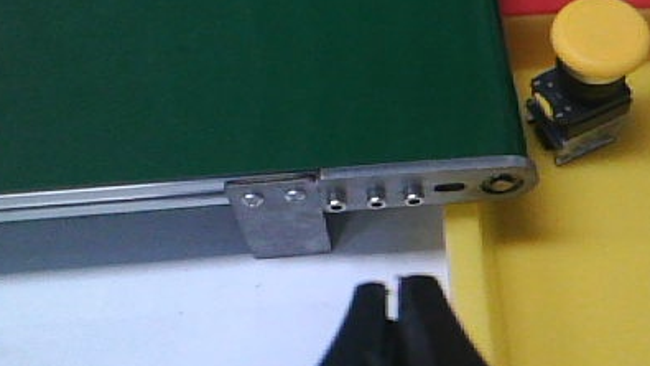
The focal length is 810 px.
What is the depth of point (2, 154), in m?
0.294
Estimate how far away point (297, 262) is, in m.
0.349
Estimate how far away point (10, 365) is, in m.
0.327
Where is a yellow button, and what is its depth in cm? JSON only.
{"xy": [601, 37], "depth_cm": 30.9}
